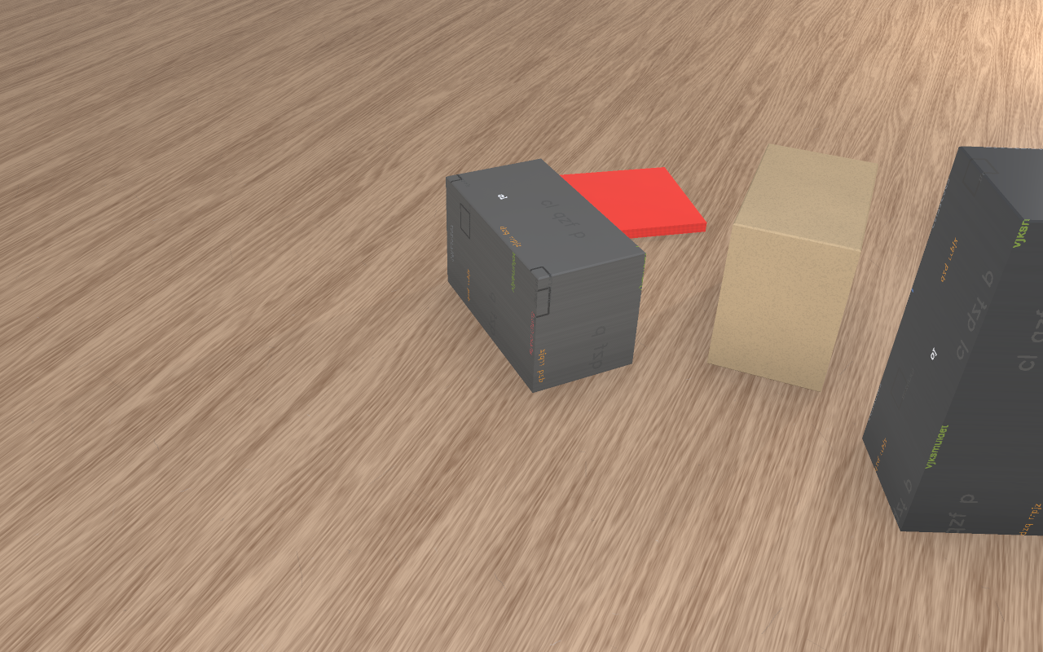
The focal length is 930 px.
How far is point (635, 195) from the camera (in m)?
0.698
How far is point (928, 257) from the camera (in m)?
0.425
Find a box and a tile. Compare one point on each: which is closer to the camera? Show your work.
Box: pixel (792, 265), depth ~ 49.2 cm
Tile: pixel (640, 201), depth ~ 69.0 cm
Depths: 49.2 < 69.0
Closer to the camera: box
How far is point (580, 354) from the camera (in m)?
0.520
